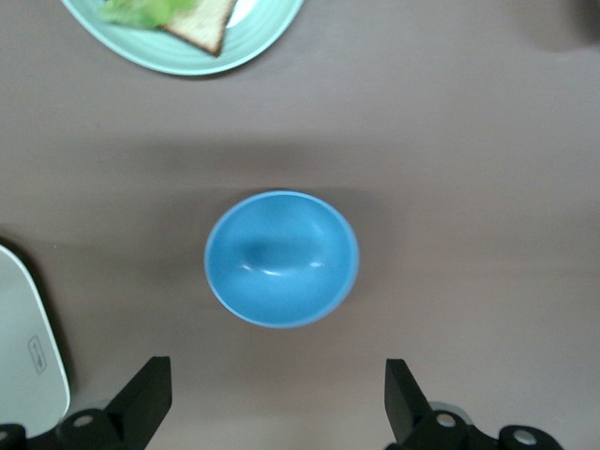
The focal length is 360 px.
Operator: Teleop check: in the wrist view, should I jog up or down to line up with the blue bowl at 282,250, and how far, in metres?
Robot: To bring the jaws onto the blue bowl vertically in the wrist view, the gripper should travel 0.022 meters up.
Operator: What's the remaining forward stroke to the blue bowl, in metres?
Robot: Along where the gripper points, the separation between its tips and the blue bowl is 0.206 meters.
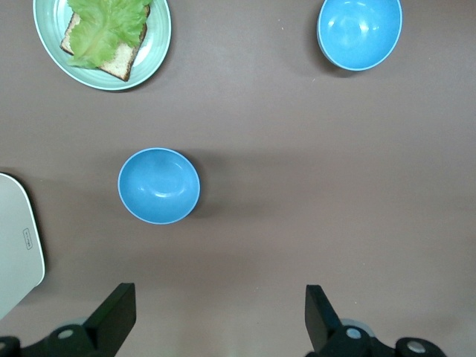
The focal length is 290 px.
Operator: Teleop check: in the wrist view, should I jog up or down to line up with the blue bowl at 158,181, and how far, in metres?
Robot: To bring the jaws onto the blue bowl at 158,181 vertically in the wrist view, the gripper should travel 0.030 meters up.
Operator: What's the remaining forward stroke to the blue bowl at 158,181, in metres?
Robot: Along where the gripper points, the separation between its tips and the blue bowl at 158,181 is 0.364 meters.
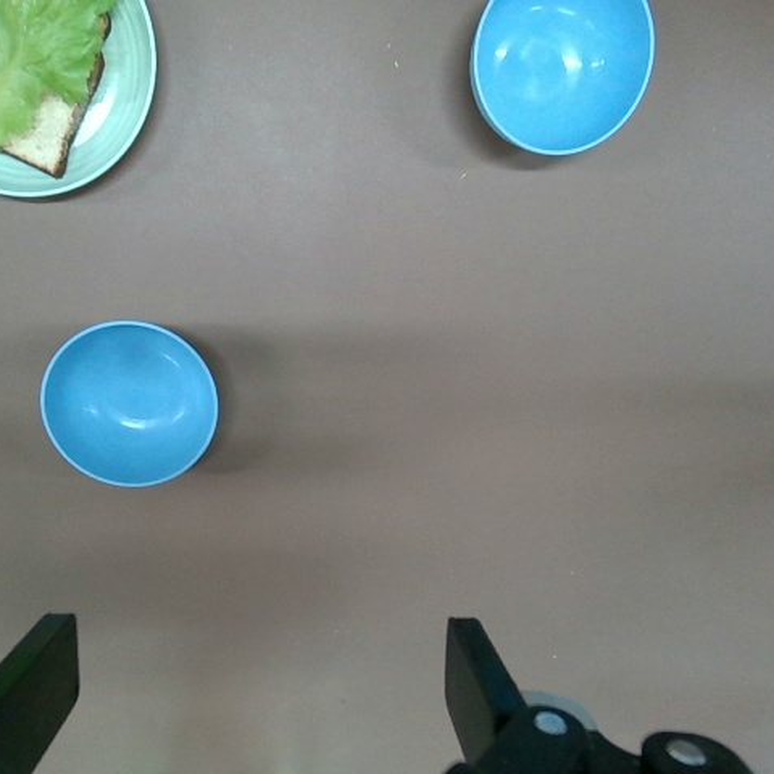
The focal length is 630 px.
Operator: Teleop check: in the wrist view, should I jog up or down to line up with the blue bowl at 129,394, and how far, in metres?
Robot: To bring the jaws onto the blue bowl at 129,394 vertically in the wrist view, the gripper should travel 0.030 meters up.
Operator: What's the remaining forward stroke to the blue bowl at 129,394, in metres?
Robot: Along where the gripper points, the separation between its tips and the blue bowl at 129,394 is 0.366 meters.
